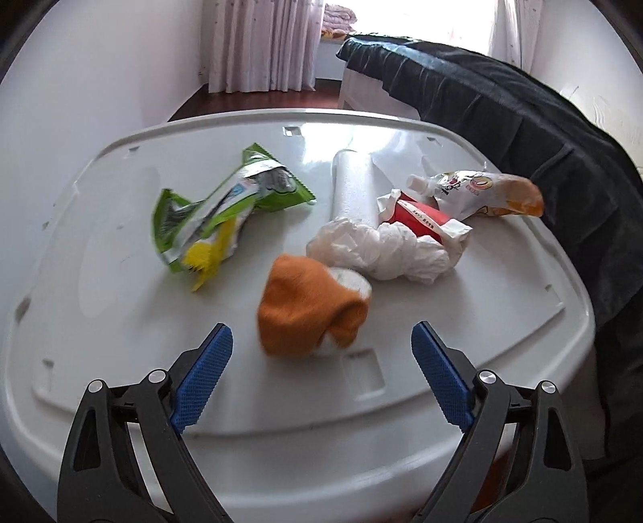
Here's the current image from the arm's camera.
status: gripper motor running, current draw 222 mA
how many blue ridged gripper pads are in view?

two

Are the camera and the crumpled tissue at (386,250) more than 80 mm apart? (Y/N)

Y

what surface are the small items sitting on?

a white plastic tabletop

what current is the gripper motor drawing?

The gripper motor is drawing 222 mA.

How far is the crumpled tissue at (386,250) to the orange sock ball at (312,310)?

64 mm

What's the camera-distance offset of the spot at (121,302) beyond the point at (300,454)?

The spot at (121,302) sits 31 mm further back.

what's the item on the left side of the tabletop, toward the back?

It's a crumpled green wrapper with some yellow and silver on it.

